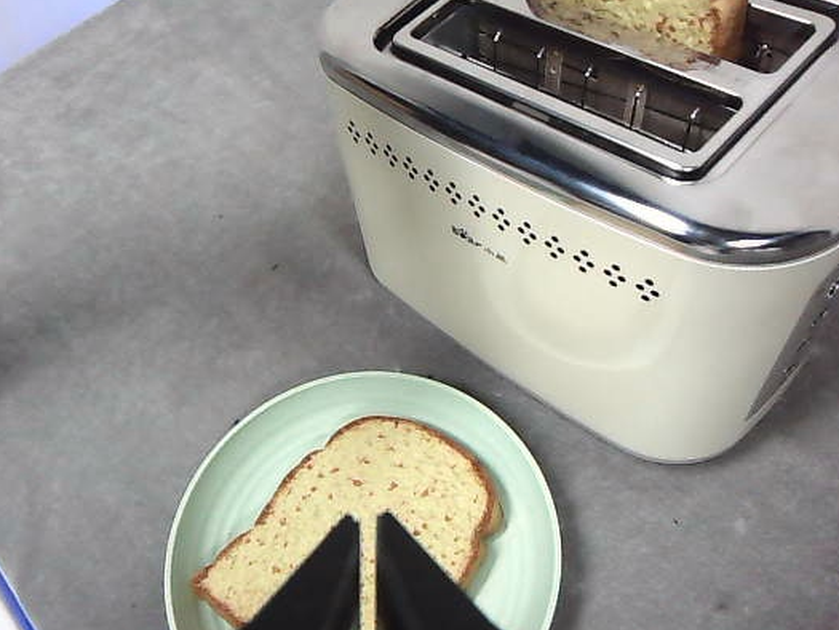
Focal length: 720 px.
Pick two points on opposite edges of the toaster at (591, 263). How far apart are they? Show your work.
Physical size ≈ 19.4 cm
Edges: (591, 27), (591, 430)
Size in the image = 430 - 27 = 403 px
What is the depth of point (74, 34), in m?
0.732
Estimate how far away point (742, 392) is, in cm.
31.1
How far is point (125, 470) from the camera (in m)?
0.440
